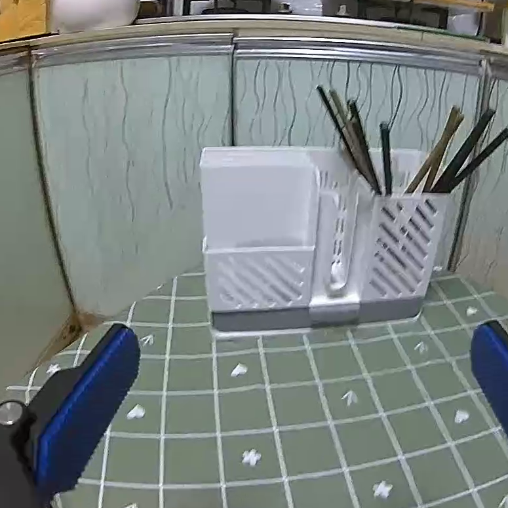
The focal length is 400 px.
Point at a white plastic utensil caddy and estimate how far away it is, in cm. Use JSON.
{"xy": [304, 246], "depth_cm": 38.0}
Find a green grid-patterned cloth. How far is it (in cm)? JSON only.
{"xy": [271, 465], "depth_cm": 27.7}
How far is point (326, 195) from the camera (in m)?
0.365
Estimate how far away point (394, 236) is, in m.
0.389
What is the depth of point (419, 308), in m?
0.442
